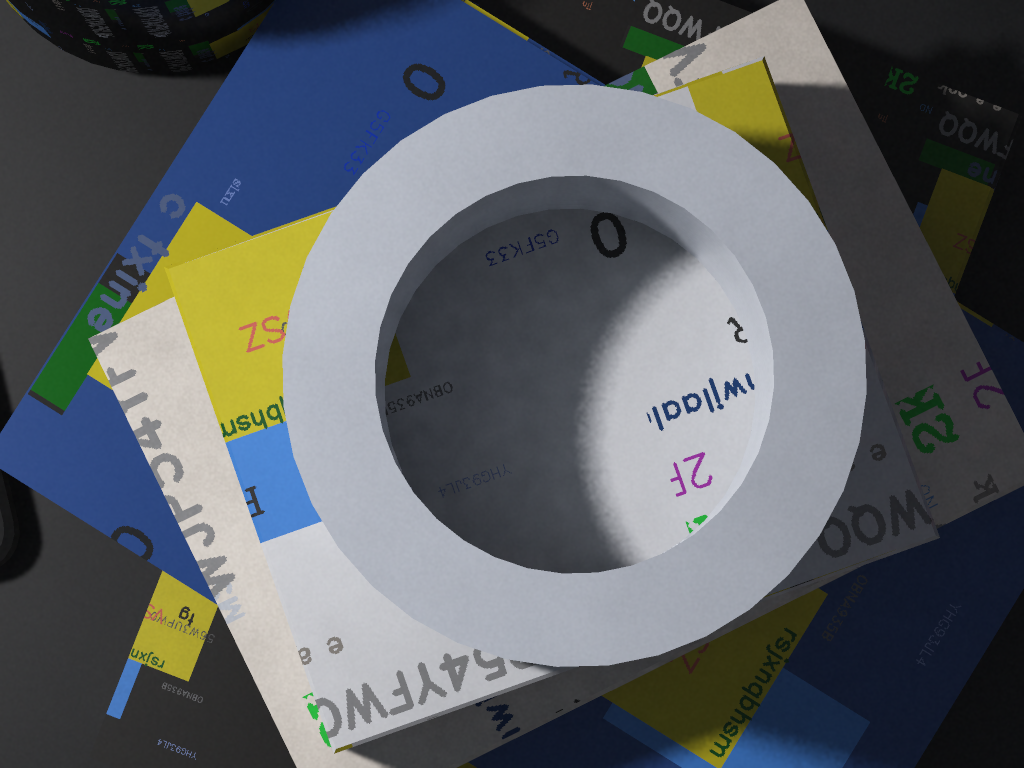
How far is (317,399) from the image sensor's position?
61.4 centimetres

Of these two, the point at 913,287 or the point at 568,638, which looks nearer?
the point at 568,638

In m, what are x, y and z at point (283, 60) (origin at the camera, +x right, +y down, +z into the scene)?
(-0.051, -0.072, 0.714)

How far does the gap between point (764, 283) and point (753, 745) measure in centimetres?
13.1

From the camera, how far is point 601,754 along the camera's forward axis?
2.305ft

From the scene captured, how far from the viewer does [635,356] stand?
662 mm

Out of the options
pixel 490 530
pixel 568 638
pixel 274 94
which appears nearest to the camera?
pixel 568 638

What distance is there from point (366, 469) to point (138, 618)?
0.157m

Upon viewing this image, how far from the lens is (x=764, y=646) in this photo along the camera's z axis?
2.311 feet

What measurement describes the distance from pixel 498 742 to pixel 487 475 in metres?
0.065

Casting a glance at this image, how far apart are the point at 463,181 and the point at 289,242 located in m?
0.061

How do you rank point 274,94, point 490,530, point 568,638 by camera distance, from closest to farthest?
1. point 568,638
2. point 490,530
3. point 274,94

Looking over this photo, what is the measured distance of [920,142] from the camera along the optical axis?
0.730 meters

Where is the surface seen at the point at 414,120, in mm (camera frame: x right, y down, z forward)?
(-22, -58, 713)

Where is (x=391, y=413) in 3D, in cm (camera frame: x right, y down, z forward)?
(-2.5, 0.6, 66.2)

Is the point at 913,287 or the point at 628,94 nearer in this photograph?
the point at 628,94

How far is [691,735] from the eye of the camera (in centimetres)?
70.3

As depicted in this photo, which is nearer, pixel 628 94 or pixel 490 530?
pixel 628 94

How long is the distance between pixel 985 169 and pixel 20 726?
25.6 cm

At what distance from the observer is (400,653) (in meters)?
0.658

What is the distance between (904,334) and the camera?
696 mm

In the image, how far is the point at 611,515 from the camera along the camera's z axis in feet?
2.165

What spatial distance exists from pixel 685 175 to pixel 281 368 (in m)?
0.099
